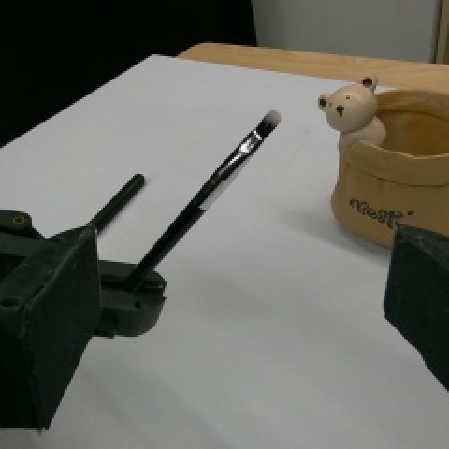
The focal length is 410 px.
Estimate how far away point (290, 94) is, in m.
0.440
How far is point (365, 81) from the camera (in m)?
0.216
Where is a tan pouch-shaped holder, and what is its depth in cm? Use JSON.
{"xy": [406, 180], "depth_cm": 21.5}
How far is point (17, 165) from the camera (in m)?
0.483
